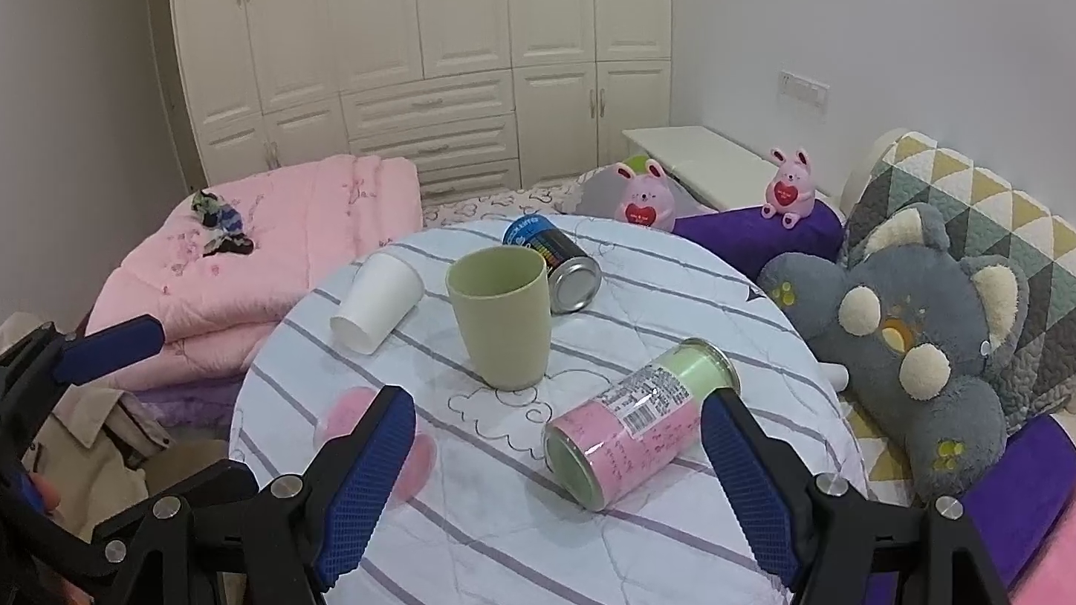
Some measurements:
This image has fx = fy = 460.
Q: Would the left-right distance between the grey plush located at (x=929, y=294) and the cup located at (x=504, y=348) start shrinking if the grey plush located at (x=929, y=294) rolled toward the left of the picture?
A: yes
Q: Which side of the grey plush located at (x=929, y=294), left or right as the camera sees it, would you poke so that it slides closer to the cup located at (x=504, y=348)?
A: right
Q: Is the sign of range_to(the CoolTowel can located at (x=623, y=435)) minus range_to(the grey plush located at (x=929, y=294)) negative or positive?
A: negative
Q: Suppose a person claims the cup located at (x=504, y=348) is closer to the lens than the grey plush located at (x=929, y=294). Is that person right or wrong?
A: right
